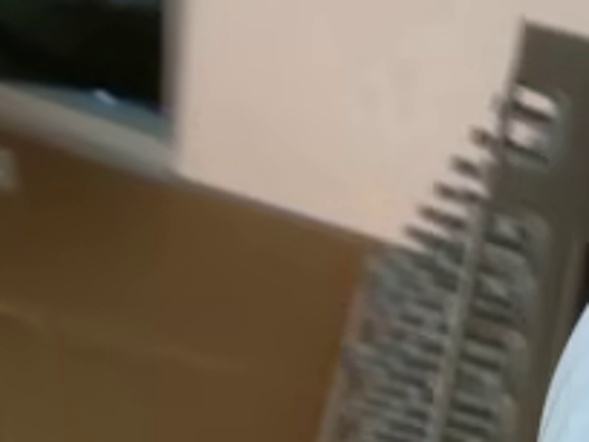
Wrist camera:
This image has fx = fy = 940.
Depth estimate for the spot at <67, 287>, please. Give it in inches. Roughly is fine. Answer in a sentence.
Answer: Relative to the camera, the spot at <67, 287> sits at a depth of 47 in.
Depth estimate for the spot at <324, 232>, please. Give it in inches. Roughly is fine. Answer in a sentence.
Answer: Relative to the camera, the spot at <324, 232> sits at a depth of 50 in.
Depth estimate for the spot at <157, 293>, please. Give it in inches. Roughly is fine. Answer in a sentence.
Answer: Relative to the camera, the spot at <157, 293> sits at a depth of 48 in.
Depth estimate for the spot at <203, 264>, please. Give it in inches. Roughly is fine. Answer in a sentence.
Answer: Relative to the camera, the spot at <203, 264> sits at a depth of 48 in.
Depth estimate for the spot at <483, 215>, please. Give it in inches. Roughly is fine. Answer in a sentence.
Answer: Relative to the camera, the spot at <483, 215> sits at a depth of 23 in.
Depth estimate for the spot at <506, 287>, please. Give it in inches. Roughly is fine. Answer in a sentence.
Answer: Relative to the camera, the spot at <506, 287> sits at a depth of 22 in.
